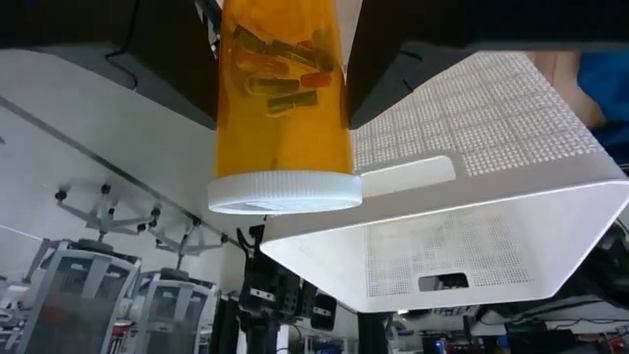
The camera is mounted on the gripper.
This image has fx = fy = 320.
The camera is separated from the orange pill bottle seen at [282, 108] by 8.7cm.
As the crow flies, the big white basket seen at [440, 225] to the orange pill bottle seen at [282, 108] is 57.1cm.
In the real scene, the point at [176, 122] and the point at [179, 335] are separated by 170.2cm, point to point.
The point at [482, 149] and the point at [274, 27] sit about 22.2cm from each other.
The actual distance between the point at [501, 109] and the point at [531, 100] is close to 2.3cm.
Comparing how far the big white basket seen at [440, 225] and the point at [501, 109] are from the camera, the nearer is the point at [501, 109].
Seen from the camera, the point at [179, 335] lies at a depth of 240.5cm.
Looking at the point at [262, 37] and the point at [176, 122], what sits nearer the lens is the point at [262, 37].
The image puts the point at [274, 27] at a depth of 9.2cm.
